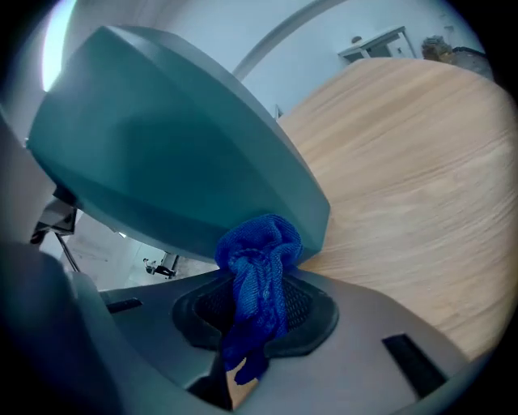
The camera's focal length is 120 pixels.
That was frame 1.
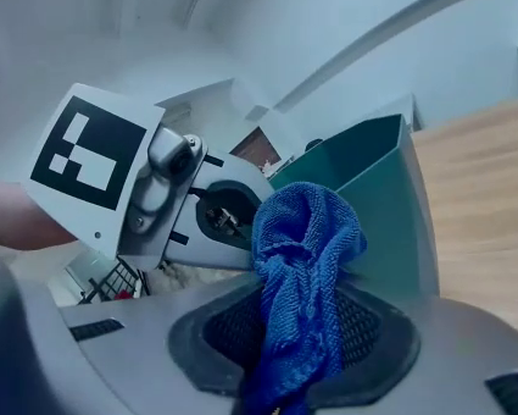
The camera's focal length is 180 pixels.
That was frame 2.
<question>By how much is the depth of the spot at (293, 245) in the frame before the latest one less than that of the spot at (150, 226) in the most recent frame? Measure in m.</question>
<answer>0.040 meters.</answer>
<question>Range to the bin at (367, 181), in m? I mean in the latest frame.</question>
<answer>Around 0.105 meters.</answer>
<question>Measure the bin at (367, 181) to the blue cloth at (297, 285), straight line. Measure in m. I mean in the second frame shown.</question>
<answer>Around 0.078 meters.</answer>
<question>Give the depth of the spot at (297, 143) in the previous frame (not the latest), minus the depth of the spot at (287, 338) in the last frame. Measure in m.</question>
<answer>0.259 meters.</answer>
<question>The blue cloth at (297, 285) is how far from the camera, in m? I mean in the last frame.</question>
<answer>Around 0.080 meters.</answer>
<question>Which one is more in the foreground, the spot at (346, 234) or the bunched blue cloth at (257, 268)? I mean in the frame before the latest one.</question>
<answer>The bunched blue cloth at (257, 268).</answer>
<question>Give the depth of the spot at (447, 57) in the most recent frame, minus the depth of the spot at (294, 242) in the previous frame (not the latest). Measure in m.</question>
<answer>0.694 meters.</answer>
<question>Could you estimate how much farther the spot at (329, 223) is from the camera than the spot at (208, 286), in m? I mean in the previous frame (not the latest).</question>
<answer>Around 0.080 meters.</answer>
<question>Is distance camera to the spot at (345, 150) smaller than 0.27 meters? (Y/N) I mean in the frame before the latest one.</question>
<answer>Y.</answer>
